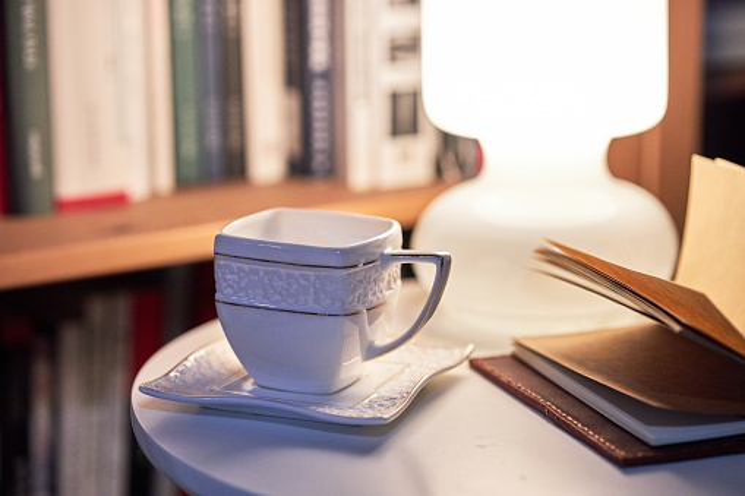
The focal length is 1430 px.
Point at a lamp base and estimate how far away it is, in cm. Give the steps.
Location: (520, 228)
Endpoints: (417, 269), (675, 237)
Size in pixels = √((675 − 417)² + (269 − 237)²) = 260 px
Actual size ≈ 14.8 cm
Depth = focal length × actual size / size in pixels = 1430 × 14.8 / 260 = 81.4 cm
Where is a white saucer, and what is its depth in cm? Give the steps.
Location: (338, 407)
Endpoints: (139, 389), (467, 357)
Size in pixels = √((467 − 139)² + (389 − 357)²) = 330 px
Actual size ≈ 16.2 cm
Depth = focal length × actual size / size in pixels = 1430 × 16.2 / 330 = 70.2 cm
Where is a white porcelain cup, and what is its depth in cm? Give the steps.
Location: (315, 293)
Endpoints: (218, 307), (447, 278)
Size in pixels = √((447 − 218)² + (307 − 278)²) = 231 px
Actual size ≈ 10.9 cm
Depth = focal length × actual size / size in pixels = 1430 × 10.9 / 231 = 67.5 cm
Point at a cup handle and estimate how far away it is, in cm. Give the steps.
Location: (432, 297)
Endpoints: (378, 356), (433, 252)
Size in pixels = √((433 − 378)² + (356 − 252)²) = 118 px
Actual size ≈ 5.7 cm
Depth = focal length × actual size / size in pixels = 1430 × 5.7 / 118 = 69.1 cm
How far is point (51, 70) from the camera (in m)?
1.006
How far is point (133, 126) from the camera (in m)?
1.061
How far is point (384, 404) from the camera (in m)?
0.682
